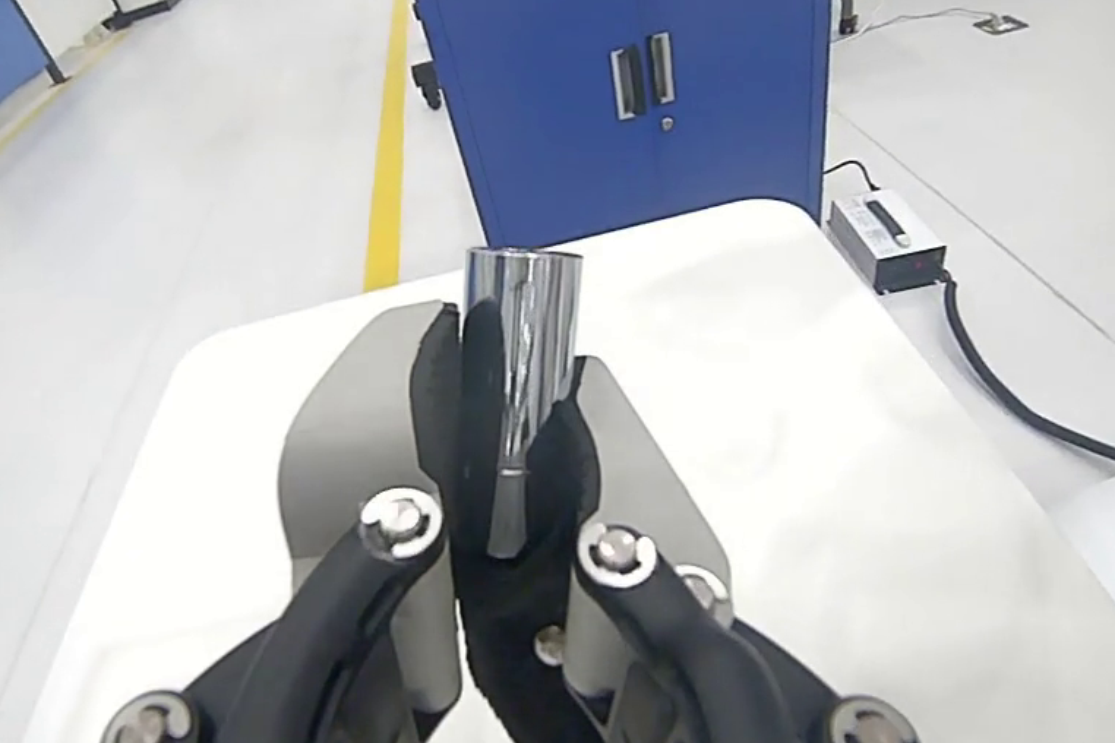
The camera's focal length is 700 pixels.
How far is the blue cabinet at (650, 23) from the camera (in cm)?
107.8
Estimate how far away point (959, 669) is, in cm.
31.9
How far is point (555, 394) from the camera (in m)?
0.114
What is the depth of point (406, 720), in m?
0.089
